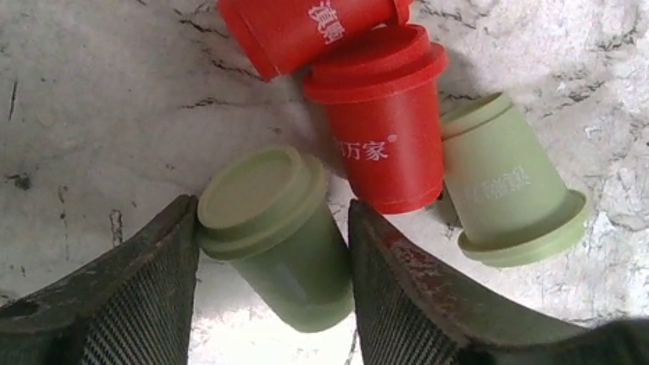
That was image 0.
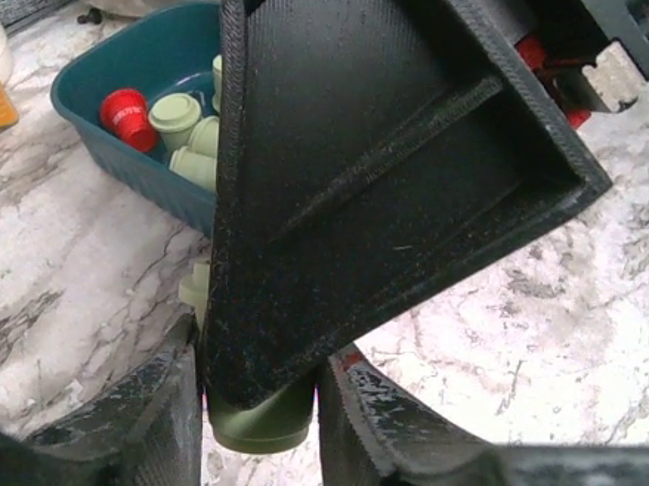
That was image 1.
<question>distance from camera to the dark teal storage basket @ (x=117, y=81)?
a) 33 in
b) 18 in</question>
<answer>b</answer>
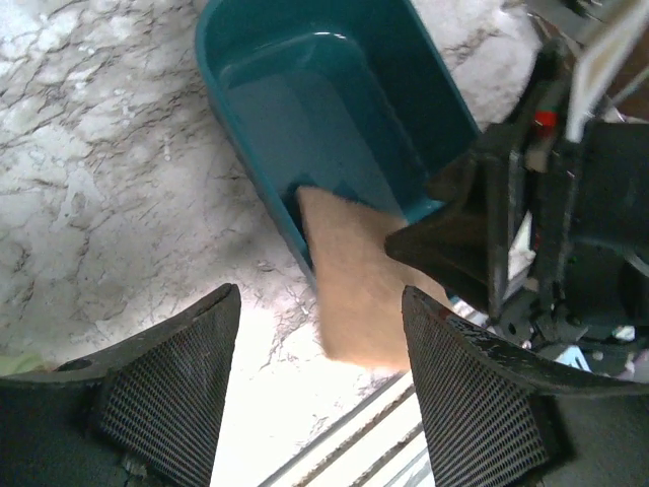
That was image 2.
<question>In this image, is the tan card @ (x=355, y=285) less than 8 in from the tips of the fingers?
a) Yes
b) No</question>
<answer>a</answer>
